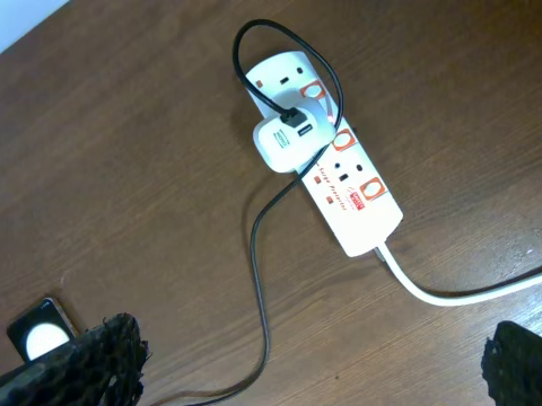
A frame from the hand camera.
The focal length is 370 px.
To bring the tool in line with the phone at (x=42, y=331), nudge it left.
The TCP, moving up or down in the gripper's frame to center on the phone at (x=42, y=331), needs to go 226 mm down.
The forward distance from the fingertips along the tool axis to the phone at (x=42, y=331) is 232 mm.
